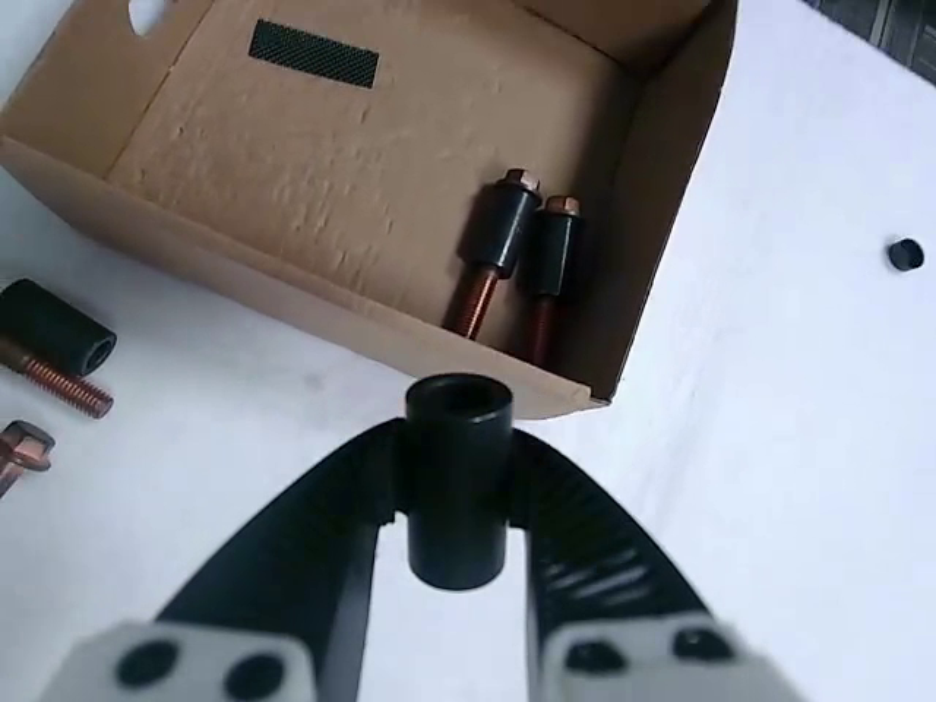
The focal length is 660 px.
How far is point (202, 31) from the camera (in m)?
0.262
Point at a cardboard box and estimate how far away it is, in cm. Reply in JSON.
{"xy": [294, 190], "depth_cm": 25.8}
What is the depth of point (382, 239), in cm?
26.2
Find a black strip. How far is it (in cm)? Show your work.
Pixel: (287, 47)
Edges: (253, 38), (375, 70)
Span in the image = √((375 - 253)² + (70 - 38)²) = 126 px
True span ≈ 4.9 cm
Depth = focal length × true span / span in the image = 660 × 4.9 / 126 = 25.7 cm
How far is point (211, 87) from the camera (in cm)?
25.8
